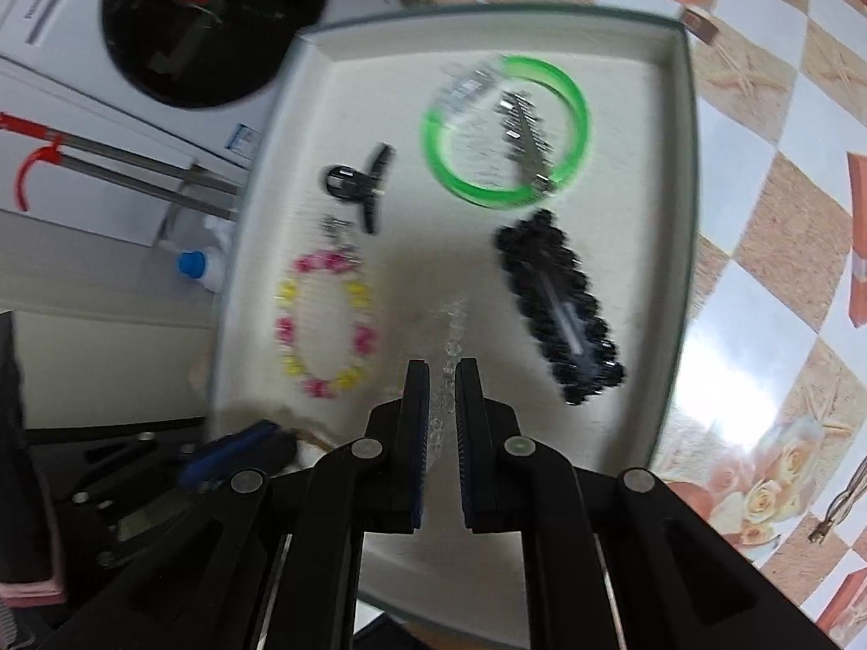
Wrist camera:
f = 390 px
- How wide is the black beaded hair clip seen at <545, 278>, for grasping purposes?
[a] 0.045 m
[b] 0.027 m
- [b] 0.027 m
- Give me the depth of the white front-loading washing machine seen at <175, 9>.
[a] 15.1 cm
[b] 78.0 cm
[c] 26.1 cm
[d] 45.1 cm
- [d] 45.1 cm
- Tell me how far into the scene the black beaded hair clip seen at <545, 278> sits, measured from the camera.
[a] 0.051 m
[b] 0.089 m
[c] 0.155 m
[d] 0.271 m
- [c] 0.155 m
